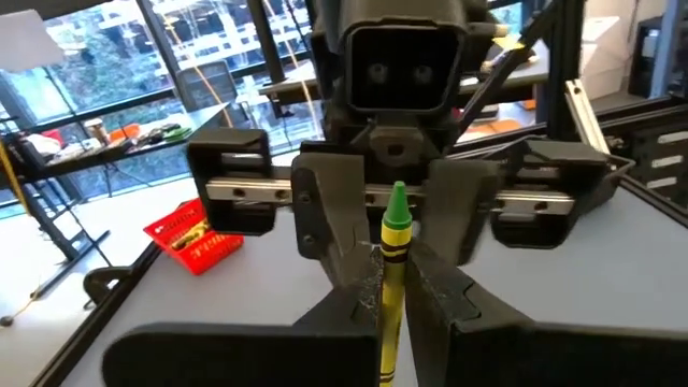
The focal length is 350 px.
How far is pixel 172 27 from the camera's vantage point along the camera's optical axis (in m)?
2.874

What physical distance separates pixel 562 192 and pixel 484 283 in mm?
237

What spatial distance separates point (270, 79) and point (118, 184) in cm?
309.8

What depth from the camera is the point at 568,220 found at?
167 millimetres

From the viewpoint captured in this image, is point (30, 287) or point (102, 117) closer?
point (30, 287)

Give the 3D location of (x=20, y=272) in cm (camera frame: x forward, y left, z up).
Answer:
(257.7, 244.2, -56.6)

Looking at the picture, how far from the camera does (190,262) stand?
508 mm

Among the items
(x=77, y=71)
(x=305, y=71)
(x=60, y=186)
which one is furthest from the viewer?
(x=60, y=186)

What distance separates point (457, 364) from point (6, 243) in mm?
4217

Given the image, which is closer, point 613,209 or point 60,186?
point 613,209

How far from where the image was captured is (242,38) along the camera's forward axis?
2.979 metres

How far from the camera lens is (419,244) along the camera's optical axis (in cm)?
9.9

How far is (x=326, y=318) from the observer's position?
61 millimetres

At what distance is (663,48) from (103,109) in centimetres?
425.5

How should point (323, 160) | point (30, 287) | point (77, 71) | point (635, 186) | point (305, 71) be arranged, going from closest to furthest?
point (323, 160) < point (635, 186) < point (305, 71) < point (30, 287) < point (77, 71)

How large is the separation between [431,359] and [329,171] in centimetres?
9.3

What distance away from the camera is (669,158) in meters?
0.591

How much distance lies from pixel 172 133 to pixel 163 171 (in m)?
1.712

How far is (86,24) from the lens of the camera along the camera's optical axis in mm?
2796

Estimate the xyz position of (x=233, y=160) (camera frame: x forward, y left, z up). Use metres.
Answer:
(0.165, 0.054, 0.017)

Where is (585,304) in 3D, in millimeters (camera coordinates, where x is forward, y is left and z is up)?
(325, -225, -102)

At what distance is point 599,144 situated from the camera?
50.7 centimetres
